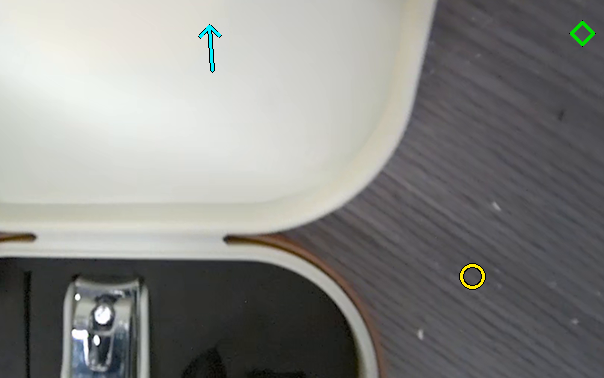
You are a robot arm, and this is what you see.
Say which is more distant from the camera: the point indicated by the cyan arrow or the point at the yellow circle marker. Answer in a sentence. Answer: Of the point indicated by the cyan arrow and the point at the yellow circle marker, the camera is farther from the point at the yellow circle marker.
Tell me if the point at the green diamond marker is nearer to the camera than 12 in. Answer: yes
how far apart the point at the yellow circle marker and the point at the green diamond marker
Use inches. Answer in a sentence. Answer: The straight-line distance between the point at the yellow circle marker and the point at the green diamond marker is 2.3 in.
